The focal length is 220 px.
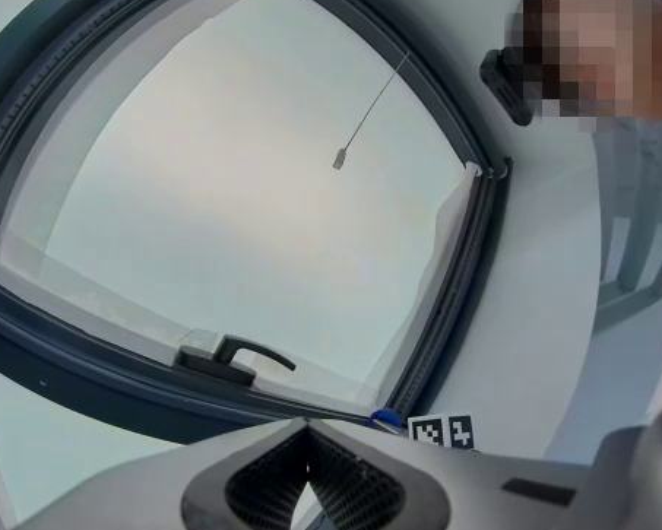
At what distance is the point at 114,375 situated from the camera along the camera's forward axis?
15.4cm

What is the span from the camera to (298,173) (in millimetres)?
346

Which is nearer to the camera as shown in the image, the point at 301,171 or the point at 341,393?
the point at 301,171

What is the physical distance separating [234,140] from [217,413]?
0.378 m

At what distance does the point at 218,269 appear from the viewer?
0.287m

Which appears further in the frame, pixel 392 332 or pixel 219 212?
pixel 392 332

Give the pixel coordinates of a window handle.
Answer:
(225, 352)

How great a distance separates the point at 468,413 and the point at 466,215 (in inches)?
19.51

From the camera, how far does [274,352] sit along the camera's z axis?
0.302m

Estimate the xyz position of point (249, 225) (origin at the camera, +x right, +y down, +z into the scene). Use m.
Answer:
(-0.116, -0.060, 0.308)

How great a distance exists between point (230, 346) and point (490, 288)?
1.875 ft

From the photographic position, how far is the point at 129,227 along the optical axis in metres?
0.223

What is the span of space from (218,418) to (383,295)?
36.8 centimetres

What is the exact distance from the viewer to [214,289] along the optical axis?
28.4 cm

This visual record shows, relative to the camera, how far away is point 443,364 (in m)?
0.447

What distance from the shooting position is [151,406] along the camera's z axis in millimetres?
173

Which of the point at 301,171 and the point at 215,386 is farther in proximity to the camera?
the point at 301,171

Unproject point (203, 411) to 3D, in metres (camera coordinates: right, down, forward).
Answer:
(-0.155, 0.175, 0.204)
